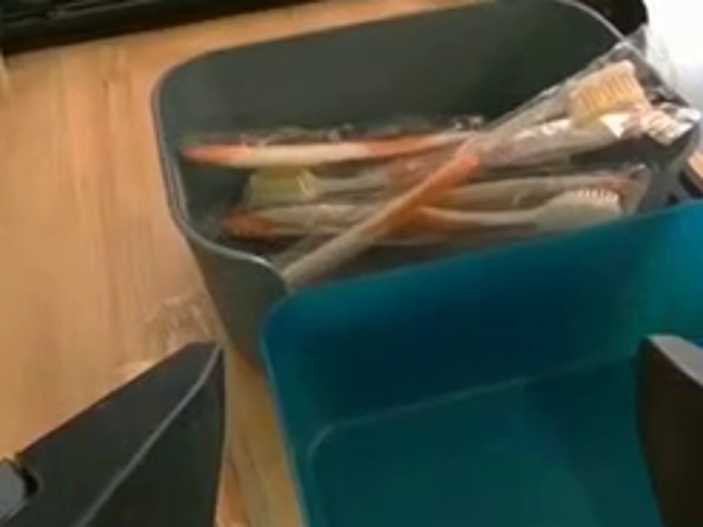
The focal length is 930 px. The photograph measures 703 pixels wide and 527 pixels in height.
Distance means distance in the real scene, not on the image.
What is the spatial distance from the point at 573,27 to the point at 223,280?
0.21 m

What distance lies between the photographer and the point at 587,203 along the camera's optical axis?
1.143 ft

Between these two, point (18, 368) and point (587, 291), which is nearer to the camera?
point (587, 291)

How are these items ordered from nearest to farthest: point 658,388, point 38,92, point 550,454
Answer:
point 658,388, point 550,454, point 38,92

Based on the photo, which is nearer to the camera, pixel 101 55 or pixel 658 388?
pixel 658 388

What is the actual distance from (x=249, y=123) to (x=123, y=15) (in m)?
0.22

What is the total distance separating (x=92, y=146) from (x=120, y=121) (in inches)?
1.04

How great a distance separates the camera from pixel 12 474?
0.07 m

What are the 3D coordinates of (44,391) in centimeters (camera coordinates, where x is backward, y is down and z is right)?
(-37.4, 5.1, -12.3)

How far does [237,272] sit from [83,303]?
119mm

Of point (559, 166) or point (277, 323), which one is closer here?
point (277, 323)

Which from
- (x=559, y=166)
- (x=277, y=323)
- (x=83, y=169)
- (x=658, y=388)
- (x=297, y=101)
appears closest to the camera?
(x=658, y=388)

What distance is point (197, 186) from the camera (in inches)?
15.41

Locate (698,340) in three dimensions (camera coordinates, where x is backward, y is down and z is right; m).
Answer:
(-0.358, 0.029, 0.135)

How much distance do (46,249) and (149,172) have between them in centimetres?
7.0

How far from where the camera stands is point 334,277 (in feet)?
1.21

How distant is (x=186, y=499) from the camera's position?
89 millimetres

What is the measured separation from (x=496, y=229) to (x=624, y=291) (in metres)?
0.05

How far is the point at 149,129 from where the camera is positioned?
0.51 meters

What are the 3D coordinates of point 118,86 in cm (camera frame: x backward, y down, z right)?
(-54.6, -10.6, -13.9)

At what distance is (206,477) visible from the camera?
96 millimetres

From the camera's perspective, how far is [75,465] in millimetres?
73

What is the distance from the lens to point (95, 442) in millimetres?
78
